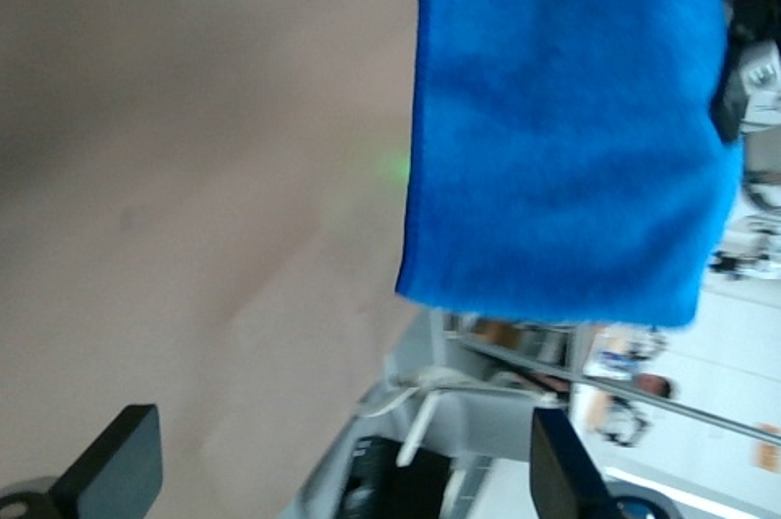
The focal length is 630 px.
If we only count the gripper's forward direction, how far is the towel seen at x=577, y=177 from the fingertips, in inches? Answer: 4.6in from the fingertips.
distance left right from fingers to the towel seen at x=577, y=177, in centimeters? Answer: Probably 9.4cm to the right.
